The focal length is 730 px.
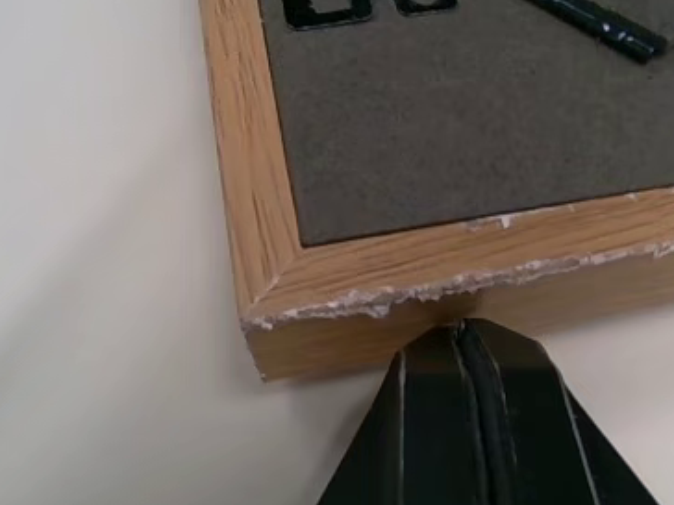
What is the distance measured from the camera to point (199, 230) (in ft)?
0.403

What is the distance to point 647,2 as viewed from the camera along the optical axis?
0.107 m

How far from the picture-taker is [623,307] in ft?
0.335

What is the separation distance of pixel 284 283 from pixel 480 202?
0.026 metres

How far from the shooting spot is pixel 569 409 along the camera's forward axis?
2.78 inches

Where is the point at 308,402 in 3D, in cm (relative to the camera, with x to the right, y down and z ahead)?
(-0.4, 2.2, 10.5)

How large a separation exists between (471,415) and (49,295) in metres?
0.075

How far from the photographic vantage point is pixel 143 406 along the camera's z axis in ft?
0.350

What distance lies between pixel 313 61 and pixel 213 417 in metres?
0.052

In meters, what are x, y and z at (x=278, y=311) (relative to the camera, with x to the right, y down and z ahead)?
(-0.007, 0.007, 0.084)

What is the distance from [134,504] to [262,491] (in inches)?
0.67

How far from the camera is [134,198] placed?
0.415 feet

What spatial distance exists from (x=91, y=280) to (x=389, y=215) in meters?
0.054

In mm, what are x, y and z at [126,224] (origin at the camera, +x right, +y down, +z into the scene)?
(-34, -4, 124)

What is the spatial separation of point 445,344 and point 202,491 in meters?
0.040

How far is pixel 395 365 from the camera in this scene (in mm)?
82

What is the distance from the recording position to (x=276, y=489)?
0.099 m

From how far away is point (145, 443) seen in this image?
104 millimetres
